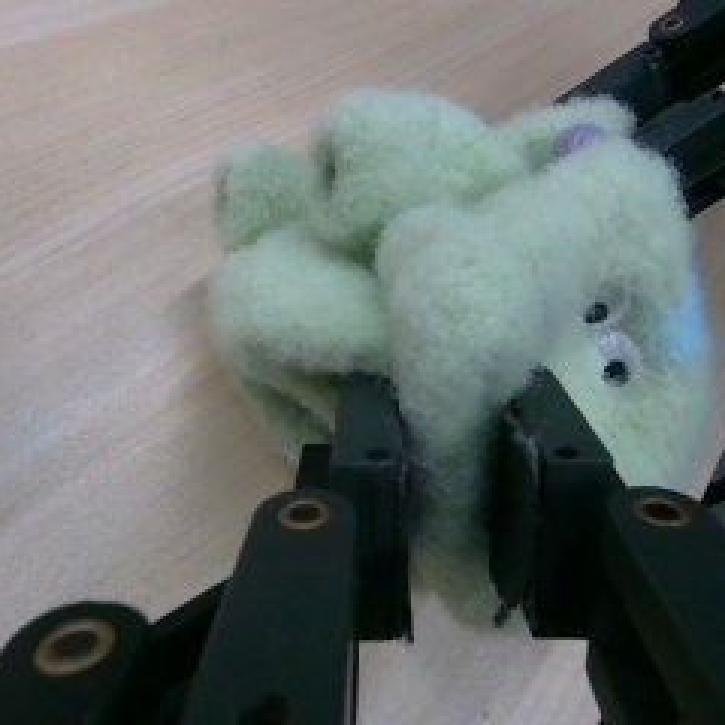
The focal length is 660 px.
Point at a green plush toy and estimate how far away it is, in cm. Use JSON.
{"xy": [457, 249], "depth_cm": 8.3}
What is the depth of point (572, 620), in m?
0.078
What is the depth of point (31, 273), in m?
0.124
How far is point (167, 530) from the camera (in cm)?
11.4
